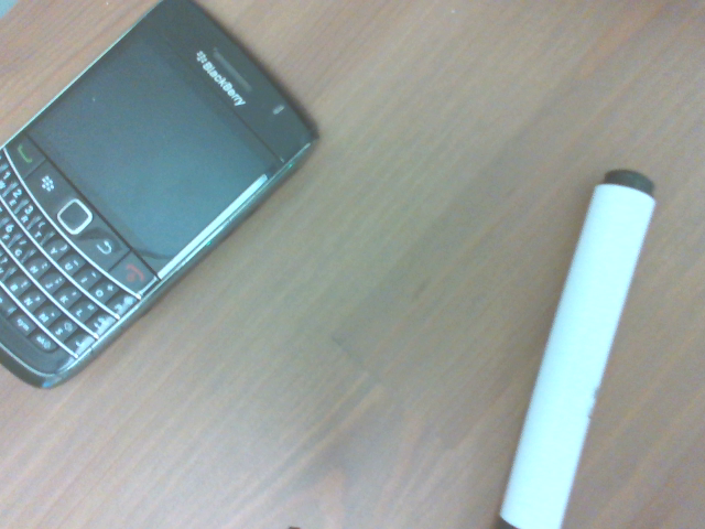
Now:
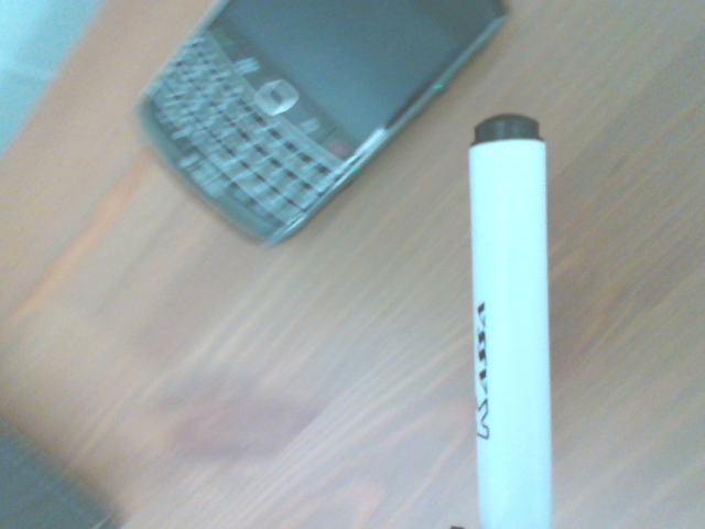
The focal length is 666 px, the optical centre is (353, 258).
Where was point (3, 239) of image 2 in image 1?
out of view
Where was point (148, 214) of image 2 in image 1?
out of view
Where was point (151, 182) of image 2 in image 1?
out of view
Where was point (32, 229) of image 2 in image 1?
out of view
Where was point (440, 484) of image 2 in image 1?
out of view
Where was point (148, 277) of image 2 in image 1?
out of view
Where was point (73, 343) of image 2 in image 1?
out of view
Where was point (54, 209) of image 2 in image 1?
out of view
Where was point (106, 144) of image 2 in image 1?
out of view
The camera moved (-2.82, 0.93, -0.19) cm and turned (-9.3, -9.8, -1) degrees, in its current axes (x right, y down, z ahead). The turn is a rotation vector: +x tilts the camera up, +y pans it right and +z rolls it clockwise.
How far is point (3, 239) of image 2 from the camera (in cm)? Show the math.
In image 1: out of view, so can't triangulate
Estimated depth ≈ 25.7 cm
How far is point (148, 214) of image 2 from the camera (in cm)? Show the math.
In image 1: out of view, so can't triangulate
Estimated depth ≈ 24.2 cm
